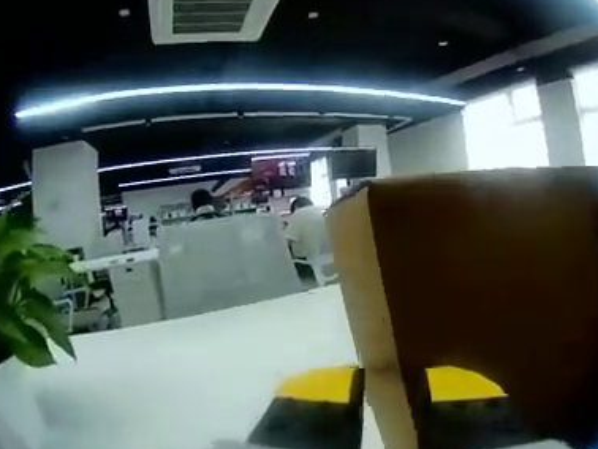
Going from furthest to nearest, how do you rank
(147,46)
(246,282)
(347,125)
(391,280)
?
(347,125), (147,46), (246,282), (391,280)

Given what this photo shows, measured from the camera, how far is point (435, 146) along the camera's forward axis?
5.280 m

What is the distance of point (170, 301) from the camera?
981 mm

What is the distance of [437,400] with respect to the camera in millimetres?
86

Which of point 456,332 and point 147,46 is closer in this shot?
point 456,332

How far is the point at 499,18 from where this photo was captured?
2.528 metres

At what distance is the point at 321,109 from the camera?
17.322 ft

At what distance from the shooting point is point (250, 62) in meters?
3.330

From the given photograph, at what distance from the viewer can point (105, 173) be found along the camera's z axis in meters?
5.539

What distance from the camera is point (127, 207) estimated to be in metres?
5.603

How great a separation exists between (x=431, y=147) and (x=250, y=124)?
3172mm

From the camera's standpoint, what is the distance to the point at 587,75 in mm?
2834

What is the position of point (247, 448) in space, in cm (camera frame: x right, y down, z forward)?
(-1.6, 5.4, 6.9)

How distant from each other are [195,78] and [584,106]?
4916mm

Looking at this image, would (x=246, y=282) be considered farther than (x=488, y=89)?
No

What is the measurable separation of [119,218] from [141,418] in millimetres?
5990

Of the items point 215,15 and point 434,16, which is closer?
point 215,15

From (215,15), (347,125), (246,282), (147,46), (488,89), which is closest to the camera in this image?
(246,282)

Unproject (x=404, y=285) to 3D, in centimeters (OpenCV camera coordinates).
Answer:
(4.3, 2.5, 13.1)

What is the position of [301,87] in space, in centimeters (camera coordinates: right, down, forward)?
(-3.3, -174.4, 406.4)

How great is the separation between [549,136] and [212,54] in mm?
4349

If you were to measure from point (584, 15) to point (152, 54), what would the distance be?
4.511 meters

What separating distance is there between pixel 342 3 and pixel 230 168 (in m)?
4.062
